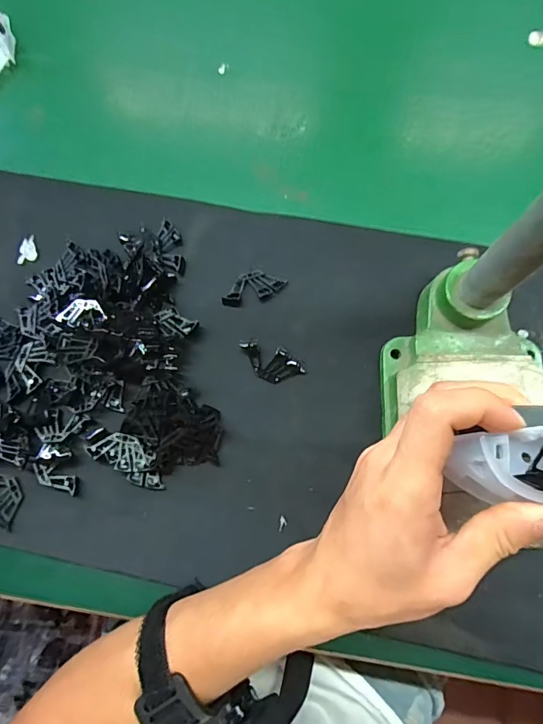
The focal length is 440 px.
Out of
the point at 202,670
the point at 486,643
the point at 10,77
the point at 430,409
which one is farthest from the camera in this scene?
the point at 10,77

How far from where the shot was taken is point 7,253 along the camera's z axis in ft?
1.201

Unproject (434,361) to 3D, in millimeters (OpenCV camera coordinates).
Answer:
(114, 0, 305)

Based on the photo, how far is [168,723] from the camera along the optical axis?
23.6 cm

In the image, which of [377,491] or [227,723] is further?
[227,723]

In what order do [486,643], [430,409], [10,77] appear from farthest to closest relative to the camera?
[10,77] → [486,643] → [430,409]

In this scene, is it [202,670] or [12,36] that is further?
[12,36]

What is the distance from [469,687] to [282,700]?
0.863m

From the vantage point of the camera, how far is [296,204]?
14.92 inches

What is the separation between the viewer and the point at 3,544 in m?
0.320

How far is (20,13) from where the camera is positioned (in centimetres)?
46.6

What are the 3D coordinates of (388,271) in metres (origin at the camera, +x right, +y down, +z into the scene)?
(0.094, -0.073, 0.349)

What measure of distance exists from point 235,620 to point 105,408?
0.593ft

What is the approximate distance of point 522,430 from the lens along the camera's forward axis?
0.189m

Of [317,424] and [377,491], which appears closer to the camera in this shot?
[377,491]

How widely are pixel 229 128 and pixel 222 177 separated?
0.051m

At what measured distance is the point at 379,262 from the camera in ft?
1.156

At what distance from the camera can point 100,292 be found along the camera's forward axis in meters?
0.350

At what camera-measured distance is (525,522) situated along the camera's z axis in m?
0.187

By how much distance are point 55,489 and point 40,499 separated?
0.015 m

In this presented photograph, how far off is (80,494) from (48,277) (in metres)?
0.178

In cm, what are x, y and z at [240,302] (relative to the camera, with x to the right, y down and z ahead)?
(-2.5, -4.8, 35.0)

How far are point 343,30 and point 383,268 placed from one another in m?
0.614
